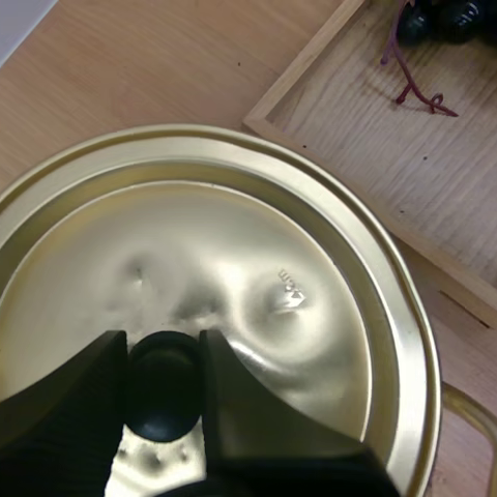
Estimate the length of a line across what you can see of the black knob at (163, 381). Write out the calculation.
Actual span: about 3.2 cm
Endpoints: (163, 331), (163, 442)
Span in the image = 442 - 331 = 111 px
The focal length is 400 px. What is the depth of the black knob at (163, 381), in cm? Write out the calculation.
Distance from the camera = focal length * actual span / span in the image = 400 * 3.2 / 111 = 11.5 cm
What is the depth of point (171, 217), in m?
0.14
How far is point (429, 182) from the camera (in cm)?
20.3
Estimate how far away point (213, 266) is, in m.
0.14
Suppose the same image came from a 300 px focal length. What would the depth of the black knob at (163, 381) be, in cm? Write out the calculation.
Distance from the camera = focal length * actual span / span in the image = 300 * 3.2 / 111 = 8.6 cm
